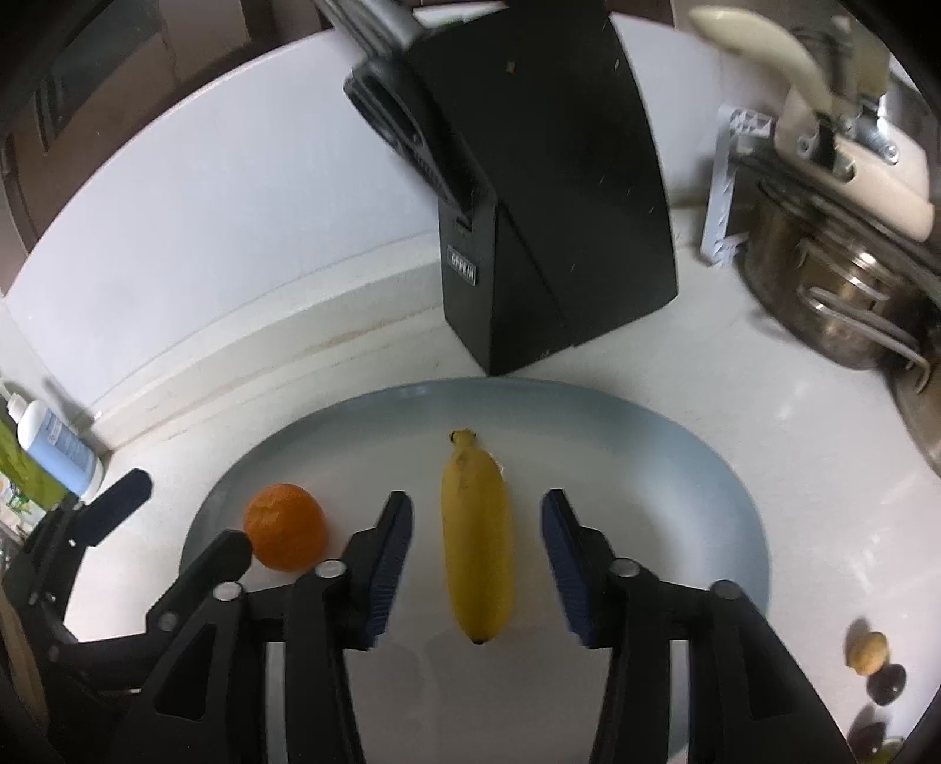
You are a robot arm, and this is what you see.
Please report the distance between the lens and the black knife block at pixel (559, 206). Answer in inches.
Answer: 6.2 in
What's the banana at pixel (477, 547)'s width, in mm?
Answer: 31 mm
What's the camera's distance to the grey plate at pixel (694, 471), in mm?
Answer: 151 mm
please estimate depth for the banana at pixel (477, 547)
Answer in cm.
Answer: 14.2 cm
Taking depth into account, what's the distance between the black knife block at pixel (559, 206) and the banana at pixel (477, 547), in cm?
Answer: 16.4 cm
